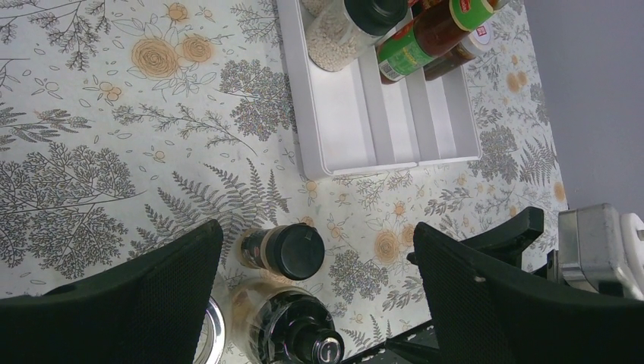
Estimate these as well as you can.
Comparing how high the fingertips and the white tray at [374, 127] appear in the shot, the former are lower.
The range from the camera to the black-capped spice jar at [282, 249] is 0.23 meters.
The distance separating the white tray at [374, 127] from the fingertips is 0.29 meters.
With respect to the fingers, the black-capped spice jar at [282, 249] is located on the left.
